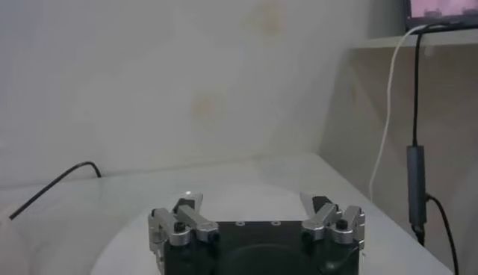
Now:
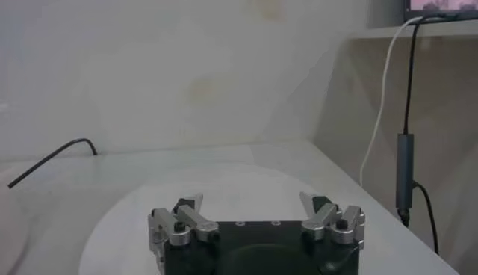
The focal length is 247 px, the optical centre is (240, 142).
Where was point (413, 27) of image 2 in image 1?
[416, 36]
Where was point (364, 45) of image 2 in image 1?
[366, 55]
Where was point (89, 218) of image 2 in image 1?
[91, 246]
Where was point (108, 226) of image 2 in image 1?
[110, 256]
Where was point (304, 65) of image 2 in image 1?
[306, 78]
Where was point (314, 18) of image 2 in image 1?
[313, 31]
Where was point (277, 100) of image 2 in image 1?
[280, 114]
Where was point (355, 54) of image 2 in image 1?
[357, 64]
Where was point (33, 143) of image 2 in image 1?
[38, 168]
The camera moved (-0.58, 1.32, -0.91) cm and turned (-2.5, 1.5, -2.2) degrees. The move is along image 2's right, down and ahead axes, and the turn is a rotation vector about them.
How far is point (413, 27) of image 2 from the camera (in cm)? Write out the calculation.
In image 1: (416, 36)
Lens distortion: small
With the camera's turn undone = (416, 36) rotated by (2.5, -1.5, 2.2) degrees = (414, 32)
Parallax in y = 32 - 27 = 5 px, too small to triangulate
Estimated depth ≈ 40.3 cm
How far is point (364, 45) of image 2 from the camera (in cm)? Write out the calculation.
In image 1: (366, 55)
Lens distortion: small
With the camera's turn undone = (366, 55) rotated by (2.5, -1.5, 2.2) degrees = (363, 49)
Parallax in y = 49 - 45 = 4 px, too small to triangulate
Estimated depth ≈ 59.8 cm
